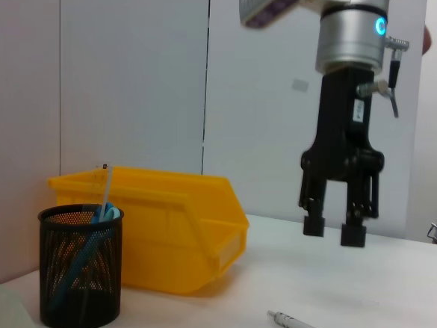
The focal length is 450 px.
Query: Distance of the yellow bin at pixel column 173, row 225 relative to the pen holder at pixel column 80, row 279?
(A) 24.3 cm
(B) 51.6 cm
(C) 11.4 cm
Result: (C)
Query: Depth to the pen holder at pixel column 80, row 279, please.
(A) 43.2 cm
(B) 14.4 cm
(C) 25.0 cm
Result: (A)
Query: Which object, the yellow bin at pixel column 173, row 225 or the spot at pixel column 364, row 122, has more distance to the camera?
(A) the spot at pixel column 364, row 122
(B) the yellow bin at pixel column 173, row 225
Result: (B)
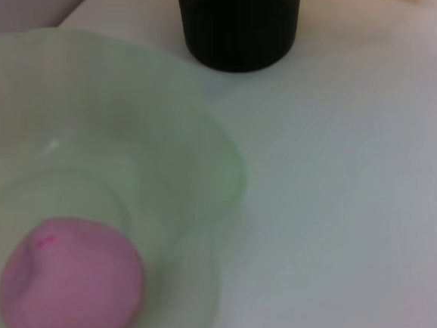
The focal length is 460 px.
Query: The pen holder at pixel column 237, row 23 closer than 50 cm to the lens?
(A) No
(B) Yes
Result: (B)
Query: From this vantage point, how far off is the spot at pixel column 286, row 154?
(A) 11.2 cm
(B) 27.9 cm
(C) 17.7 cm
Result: (B)
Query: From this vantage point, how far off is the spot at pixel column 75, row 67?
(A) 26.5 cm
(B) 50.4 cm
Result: (A)
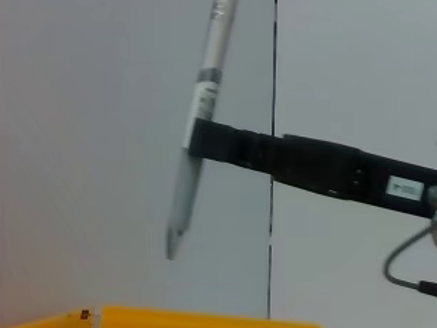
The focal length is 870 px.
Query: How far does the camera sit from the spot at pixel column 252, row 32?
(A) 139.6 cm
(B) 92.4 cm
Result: (B)
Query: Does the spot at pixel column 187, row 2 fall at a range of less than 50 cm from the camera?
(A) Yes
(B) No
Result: (B)
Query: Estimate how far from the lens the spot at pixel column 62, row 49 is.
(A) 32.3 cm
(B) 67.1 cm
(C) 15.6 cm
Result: (B)
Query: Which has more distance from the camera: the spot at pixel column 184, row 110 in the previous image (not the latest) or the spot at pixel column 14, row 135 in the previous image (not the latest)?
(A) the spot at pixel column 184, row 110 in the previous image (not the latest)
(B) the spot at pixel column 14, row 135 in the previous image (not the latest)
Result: (B)
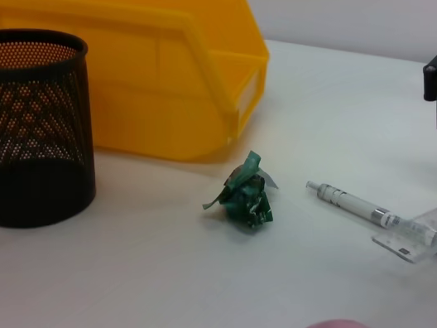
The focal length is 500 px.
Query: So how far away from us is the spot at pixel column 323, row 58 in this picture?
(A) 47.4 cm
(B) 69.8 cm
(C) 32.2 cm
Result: (B)
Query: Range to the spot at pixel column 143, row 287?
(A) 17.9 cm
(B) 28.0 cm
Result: (B)
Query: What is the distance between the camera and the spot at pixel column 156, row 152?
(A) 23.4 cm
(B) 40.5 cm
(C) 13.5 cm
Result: (B)
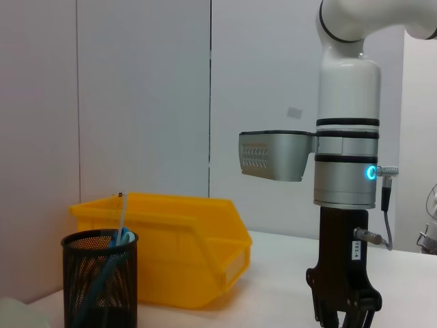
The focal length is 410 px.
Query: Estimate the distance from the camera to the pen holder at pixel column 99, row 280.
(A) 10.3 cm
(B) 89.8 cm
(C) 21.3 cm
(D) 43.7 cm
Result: (D)
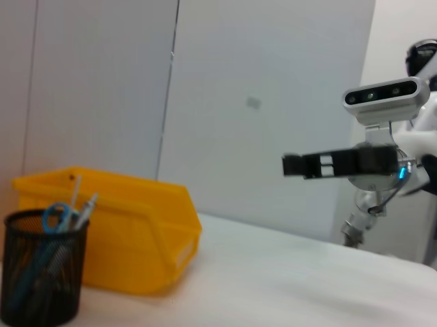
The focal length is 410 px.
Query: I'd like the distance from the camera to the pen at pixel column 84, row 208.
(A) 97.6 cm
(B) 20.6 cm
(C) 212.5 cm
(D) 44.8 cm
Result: (D)
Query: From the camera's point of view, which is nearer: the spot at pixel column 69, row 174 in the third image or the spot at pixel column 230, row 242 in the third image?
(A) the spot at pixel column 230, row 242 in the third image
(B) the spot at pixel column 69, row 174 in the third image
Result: (B)
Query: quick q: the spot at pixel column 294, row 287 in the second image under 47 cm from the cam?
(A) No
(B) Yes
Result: (B)
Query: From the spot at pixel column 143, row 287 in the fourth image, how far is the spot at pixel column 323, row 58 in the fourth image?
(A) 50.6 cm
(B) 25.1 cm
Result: (A)
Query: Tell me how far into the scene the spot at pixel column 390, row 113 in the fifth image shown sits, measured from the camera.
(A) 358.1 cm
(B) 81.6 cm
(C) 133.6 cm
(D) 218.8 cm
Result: (B)
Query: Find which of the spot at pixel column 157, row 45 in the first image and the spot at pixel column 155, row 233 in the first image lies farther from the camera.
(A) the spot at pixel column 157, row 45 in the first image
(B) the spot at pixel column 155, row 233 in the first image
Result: (A)
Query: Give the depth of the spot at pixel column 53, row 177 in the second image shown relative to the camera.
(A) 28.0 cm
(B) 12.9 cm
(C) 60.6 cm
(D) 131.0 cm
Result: (A)
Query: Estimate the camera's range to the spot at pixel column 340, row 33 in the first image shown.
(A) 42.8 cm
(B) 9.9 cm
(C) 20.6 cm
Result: (A)
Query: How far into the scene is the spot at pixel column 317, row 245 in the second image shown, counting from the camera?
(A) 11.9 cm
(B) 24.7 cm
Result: (B)
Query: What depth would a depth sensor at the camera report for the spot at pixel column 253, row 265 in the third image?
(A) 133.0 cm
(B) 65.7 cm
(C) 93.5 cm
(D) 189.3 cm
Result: (C)
